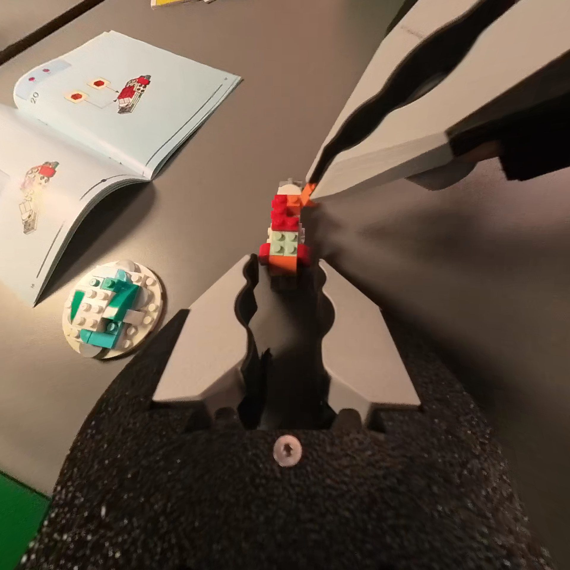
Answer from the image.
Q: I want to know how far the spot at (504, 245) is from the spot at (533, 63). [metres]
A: It comes to 0.115 m.
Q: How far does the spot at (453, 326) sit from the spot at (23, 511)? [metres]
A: The distance is about 0.246 m.
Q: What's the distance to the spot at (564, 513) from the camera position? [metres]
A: I'd say 0.109 m.
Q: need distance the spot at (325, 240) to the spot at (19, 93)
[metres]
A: About 0.308 m.
